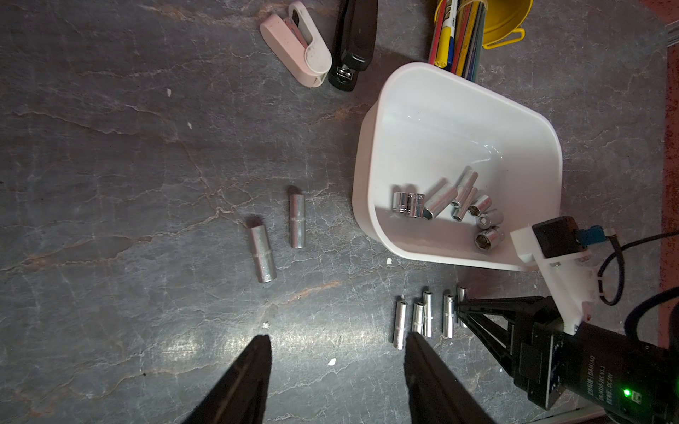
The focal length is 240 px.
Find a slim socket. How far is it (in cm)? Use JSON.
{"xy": [298, 211], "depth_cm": 22.7}
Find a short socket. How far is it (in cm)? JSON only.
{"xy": [491, 218], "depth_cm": 31.2}
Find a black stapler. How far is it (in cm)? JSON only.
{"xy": [357, 19], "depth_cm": 21.5}
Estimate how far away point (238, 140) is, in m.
0.221
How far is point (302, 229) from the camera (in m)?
0.229
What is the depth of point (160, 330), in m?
0.198
